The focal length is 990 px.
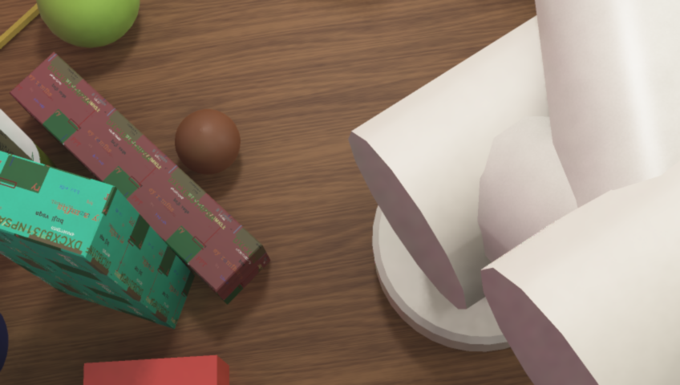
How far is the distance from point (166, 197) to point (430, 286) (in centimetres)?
17.3

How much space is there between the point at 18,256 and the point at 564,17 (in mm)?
314

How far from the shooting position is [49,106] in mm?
641

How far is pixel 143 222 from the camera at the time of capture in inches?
20.40

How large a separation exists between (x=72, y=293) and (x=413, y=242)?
0.258 metres

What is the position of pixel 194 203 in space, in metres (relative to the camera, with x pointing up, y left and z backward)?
(-0.007, 0.091, -0.614)

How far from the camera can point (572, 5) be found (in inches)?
16.10

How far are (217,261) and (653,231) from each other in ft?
1.063

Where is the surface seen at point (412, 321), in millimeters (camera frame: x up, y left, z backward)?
(-78, -44, -597)

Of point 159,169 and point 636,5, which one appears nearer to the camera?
point 636,5

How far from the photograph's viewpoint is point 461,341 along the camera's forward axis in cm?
58.5

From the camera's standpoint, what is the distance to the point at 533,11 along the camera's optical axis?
68.4 centimetres

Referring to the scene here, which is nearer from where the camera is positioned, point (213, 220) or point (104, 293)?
point (104, 293)

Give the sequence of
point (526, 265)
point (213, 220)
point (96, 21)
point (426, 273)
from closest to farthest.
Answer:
point (526, 265), point (426, 273), point (213, 220), point (96, 21)

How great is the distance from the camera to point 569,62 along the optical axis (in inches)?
15.77

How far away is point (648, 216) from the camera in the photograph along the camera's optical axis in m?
0.338

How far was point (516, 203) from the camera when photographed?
399 mm
